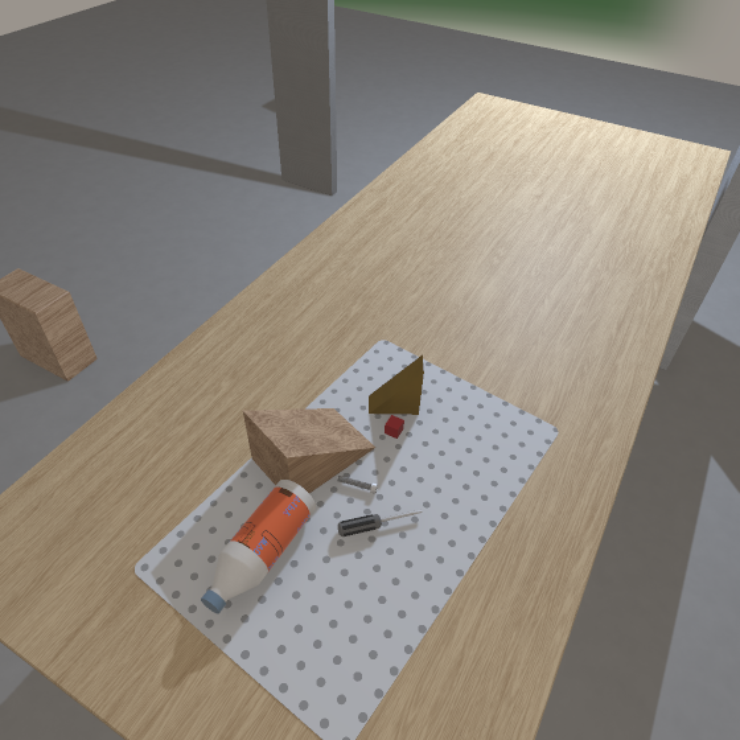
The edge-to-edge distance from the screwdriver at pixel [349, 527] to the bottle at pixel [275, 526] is 39 millimeters.
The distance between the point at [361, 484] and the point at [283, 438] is 146 millimeters.
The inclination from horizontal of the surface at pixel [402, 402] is 90°.
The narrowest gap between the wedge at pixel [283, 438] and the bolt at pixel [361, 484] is 8 millimeters.
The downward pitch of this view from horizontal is 45°.
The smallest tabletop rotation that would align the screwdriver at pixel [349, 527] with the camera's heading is 74°.
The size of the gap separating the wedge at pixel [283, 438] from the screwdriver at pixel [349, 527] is 73 millimeters.
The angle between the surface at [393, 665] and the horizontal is 0°.
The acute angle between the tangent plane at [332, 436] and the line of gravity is 55°.
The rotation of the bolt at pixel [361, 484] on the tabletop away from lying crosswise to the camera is 17°.
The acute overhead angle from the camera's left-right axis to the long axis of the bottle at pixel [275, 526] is 60°.
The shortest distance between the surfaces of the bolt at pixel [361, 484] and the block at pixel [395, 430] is 100 millimeters.
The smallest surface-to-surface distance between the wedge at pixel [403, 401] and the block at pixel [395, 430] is 21 millimeters.
